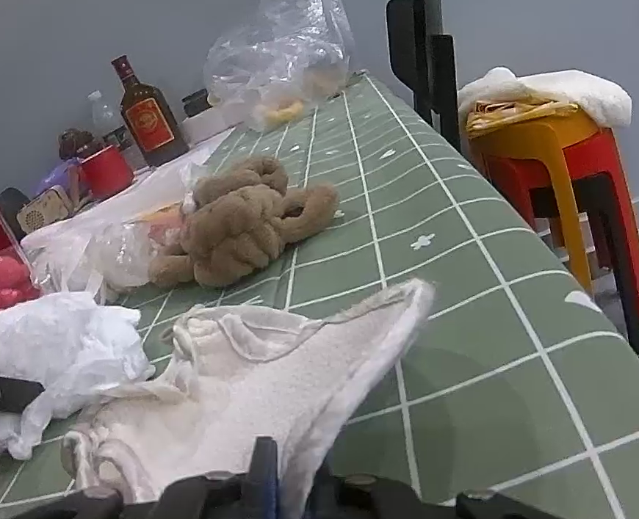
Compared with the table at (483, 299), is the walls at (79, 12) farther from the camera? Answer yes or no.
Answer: yes
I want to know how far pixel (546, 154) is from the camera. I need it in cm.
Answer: ~97.6 cm
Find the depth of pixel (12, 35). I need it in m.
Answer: ~1.167 m
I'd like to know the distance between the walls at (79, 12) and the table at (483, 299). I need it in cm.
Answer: ~130.3 cm
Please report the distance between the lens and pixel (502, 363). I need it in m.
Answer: ~0.179 m
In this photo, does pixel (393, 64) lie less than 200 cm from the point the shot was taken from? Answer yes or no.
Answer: yes
